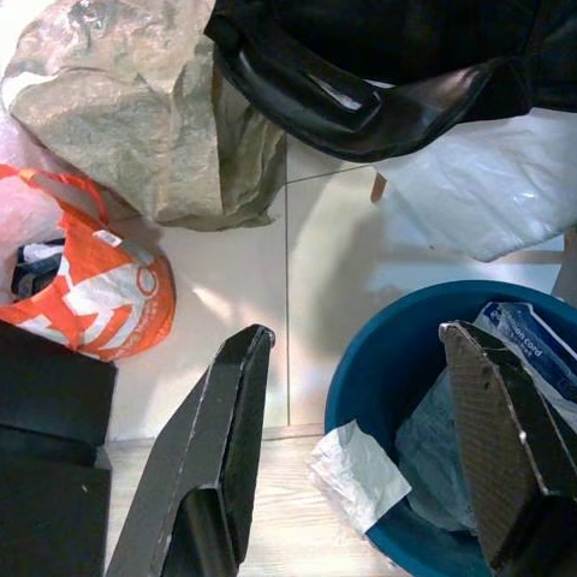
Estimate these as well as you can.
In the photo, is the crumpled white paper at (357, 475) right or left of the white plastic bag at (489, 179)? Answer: left
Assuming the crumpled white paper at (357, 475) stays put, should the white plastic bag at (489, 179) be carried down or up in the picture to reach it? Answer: down
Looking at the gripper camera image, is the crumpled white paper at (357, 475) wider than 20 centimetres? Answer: no
